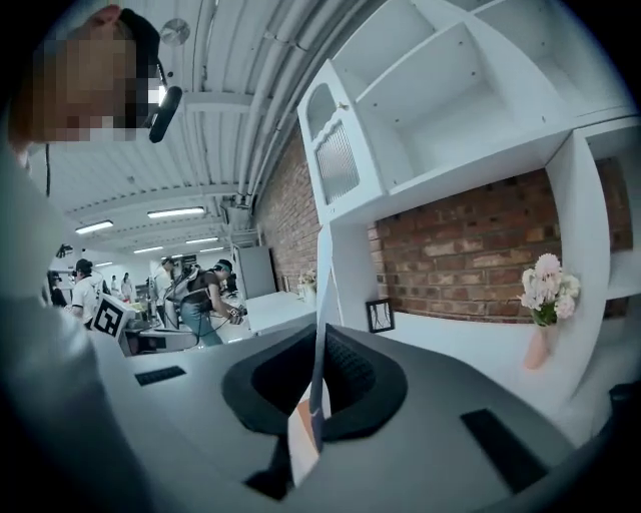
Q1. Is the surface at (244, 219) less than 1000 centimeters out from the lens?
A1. Yes.

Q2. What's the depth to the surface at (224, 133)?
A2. 151 centimeters.

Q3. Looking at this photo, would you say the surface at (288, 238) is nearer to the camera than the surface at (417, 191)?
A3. No.

